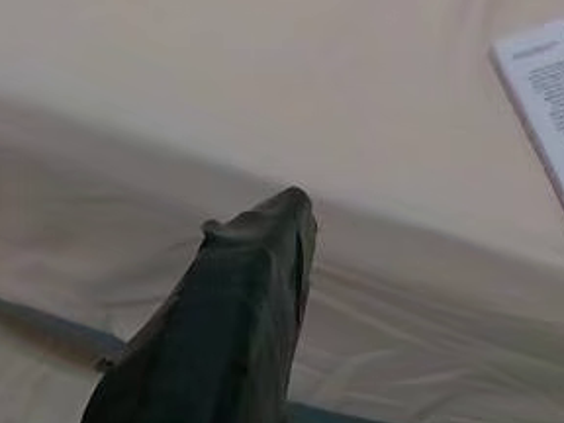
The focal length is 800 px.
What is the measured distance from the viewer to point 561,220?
1.462ft

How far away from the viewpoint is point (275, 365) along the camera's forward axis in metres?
0.087

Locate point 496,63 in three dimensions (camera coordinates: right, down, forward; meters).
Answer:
(0.145, -0.100, 0.522)

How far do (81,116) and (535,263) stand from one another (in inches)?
12.92

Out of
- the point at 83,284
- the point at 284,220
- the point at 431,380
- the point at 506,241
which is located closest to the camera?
the point at 284,220

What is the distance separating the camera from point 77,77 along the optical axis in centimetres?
58.9

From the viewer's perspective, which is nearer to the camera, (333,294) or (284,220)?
(284,220)

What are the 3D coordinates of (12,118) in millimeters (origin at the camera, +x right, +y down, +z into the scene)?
(-193, -70, 614)

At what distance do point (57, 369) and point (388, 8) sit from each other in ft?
1.991

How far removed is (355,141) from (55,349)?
1.962ft

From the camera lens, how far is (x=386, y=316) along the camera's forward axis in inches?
21.21

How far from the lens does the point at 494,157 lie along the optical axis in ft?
1.576

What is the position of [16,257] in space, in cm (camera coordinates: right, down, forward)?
(-23.5, 3.8, 77.6)

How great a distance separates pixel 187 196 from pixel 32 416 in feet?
1.602

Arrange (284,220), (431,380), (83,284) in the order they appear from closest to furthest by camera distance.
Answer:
(284,220) → (431,380) → (83,284)

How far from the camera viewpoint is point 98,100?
1.889 feet

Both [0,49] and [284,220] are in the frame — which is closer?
[284,220]

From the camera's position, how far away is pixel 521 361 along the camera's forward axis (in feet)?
1.632

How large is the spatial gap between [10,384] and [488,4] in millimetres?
695

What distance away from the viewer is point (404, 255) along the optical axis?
0.487 m

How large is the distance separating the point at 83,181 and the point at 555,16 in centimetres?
36.6

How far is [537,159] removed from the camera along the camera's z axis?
1.552ft

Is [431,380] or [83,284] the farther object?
[83,284]
